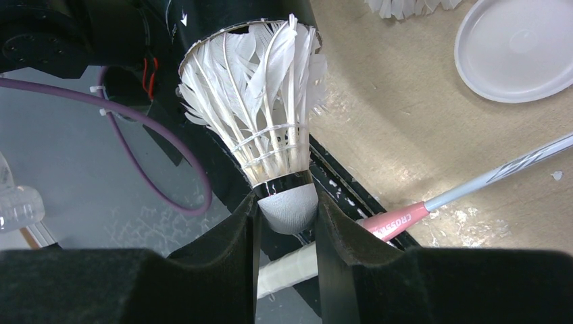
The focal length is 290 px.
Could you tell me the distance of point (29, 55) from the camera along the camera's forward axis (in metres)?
0.20

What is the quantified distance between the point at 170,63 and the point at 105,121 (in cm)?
15.5

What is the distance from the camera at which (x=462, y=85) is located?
186mm

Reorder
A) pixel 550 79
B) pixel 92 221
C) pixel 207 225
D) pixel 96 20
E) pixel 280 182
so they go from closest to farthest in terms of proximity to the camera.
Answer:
pixel 280 182 → pixel 550 79 → pixel 96 20 → pixel 207 225 → pixel 92 221

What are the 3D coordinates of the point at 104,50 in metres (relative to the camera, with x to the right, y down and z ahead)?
(-0.162, -0.100, 0.251)

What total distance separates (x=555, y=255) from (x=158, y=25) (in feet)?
1.08

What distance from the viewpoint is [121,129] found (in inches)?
14.14

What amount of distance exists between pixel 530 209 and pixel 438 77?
0.10 meters

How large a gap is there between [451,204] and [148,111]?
1.006 feet

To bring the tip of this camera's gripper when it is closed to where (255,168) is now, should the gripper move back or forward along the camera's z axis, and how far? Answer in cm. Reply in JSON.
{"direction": "back", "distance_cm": 2.8}

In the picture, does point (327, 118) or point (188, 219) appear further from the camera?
point (188, 219)

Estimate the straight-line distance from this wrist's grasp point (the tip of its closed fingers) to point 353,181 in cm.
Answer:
10.4

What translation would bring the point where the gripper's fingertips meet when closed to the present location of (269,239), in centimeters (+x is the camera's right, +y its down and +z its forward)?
(-2.0, 5.6, 13.8)

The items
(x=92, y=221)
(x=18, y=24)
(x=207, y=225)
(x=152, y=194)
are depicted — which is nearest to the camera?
(x=18, y=24)

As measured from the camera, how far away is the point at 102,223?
0.44m

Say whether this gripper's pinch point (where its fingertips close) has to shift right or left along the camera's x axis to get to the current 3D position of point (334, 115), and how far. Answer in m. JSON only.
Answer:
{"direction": "right", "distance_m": 0.035}

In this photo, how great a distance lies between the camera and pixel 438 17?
0.600 ft

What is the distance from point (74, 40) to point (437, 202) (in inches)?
11.08

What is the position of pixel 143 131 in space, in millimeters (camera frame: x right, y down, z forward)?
(-173, -41, 340)

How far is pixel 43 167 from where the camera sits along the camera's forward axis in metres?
0.49

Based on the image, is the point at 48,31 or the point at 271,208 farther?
the point at 48,31

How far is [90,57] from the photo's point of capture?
0.23m

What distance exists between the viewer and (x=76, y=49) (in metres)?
0.22

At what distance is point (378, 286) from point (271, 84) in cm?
8.7

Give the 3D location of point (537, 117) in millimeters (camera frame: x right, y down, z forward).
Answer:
(146, -29, 172)

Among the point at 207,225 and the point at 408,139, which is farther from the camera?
the point at 207,225

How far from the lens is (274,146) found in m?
0.12
